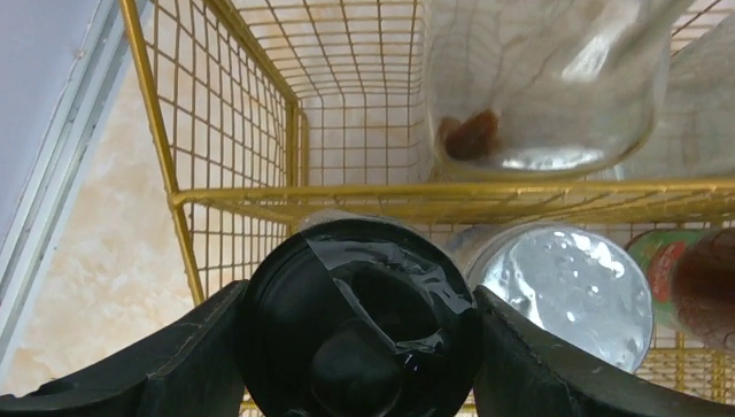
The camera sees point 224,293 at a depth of 13.2 cm.
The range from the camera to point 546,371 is 8.3 cm.
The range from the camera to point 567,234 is 15.3 cm.
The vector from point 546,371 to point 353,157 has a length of 26.9 cm.
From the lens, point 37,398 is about 6.6 cm away.
